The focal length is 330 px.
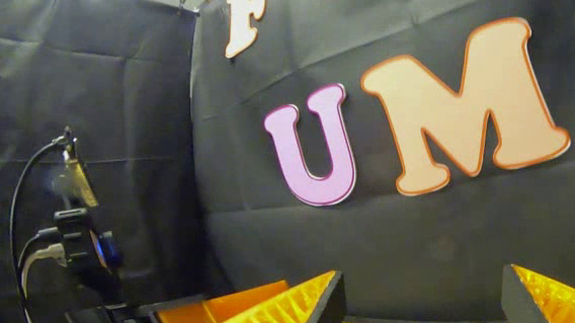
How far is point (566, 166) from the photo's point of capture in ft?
1.340

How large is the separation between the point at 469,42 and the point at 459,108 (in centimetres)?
15.3

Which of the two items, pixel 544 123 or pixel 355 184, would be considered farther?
pixel 355 184

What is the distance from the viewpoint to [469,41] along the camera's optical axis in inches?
20.67

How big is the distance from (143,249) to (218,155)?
453mm

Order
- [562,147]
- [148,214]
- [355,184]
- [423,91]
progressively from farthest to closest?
1. [148,214]
2. [355,184]
3. [423,91]
4. [562,147]

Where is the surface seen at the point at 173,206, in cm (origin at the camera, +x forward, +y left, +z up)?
(110.5, 40.9, -16.5)

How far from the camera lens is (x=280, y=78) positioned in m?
0.877

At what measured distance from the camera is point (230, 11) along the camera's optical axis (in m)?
1.007

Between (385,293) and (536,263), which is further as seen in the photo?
(385,293)

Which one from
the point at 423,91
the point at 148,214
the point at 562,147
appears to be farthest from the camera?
the point at 148,214

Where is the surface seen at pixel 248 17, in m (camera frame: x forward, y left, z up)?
(0.923, 0.150, 0.476)

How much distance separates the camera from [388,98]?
2.161ft

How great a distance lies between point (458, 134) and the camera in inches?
21.76

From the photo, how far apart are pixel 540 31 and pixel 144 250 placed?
126.6 cm

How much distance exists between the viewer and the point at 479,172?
1.728 ft

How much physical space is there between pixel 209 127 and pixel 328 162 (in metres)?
0.509

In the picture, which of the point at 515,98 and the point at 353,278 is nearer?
the point at 515,98

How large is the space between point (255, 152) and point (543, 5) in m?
0.807

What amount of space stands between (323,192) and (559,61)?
604mm

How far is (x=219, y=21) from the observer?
1041 mm

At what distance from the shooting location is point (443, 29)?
562mm

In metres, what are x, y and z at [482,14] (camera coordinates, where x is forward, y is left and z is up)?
(0.501, -0.346, 0.330)
